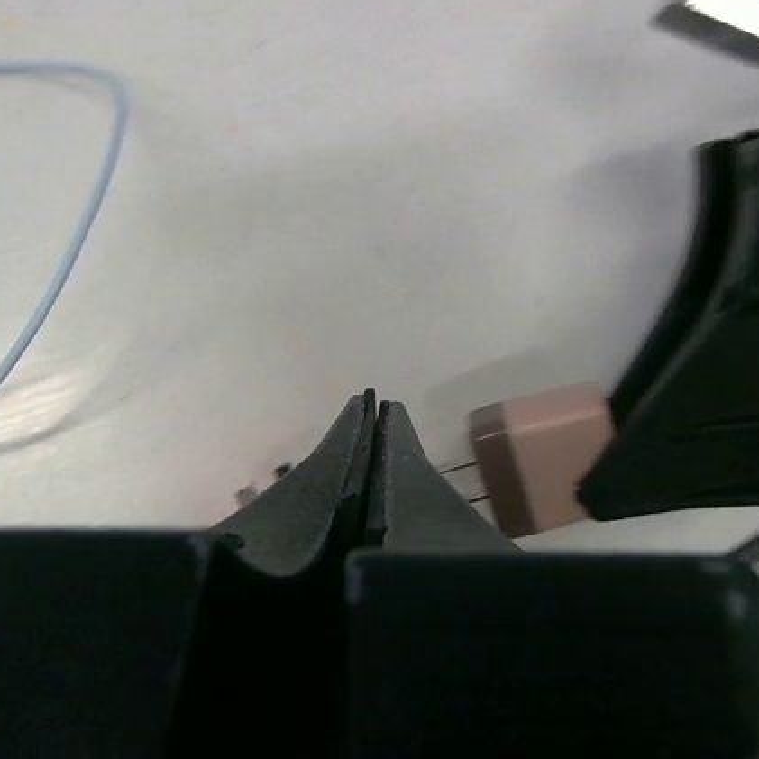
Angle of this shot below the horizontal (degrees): 73°
